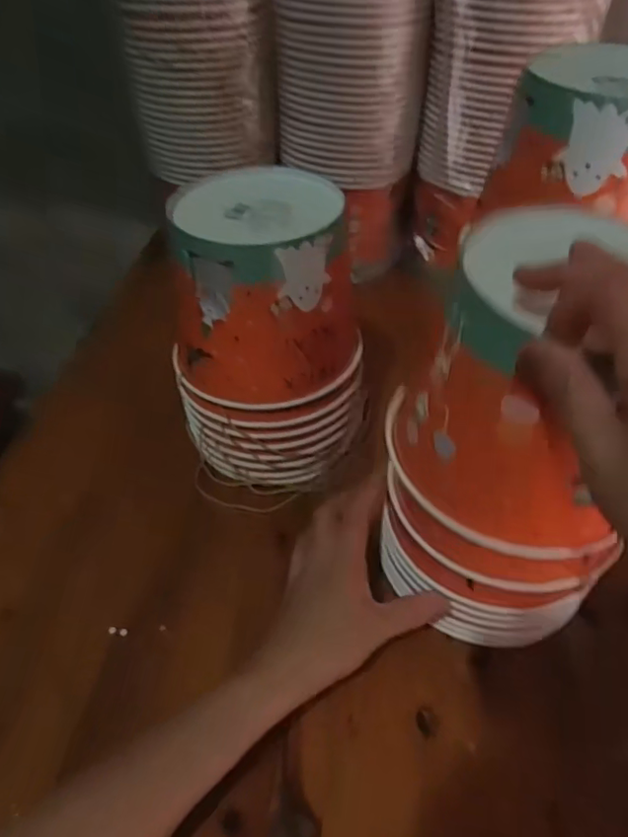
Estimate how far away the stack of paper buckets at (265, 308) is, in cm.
47.8
